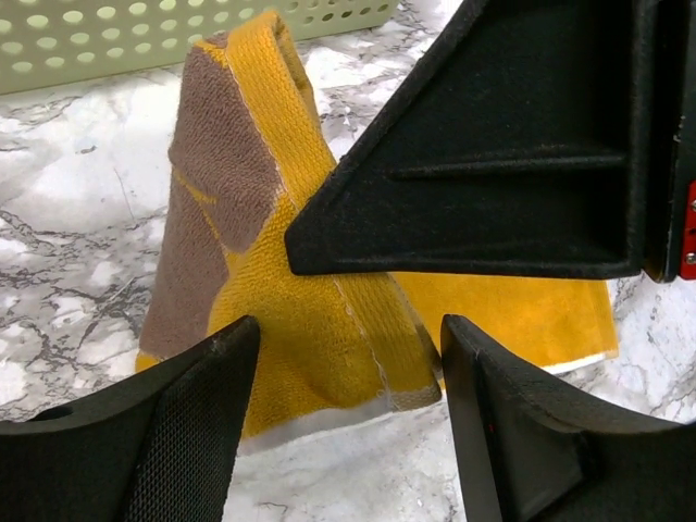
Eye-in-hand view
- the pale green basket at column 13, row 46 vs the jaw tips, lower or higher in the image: higher
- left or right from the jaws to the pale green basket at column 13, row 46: left
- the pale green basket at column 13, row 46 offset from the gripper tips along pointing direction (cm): 14.4
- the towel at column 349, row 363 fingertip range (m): 0.023
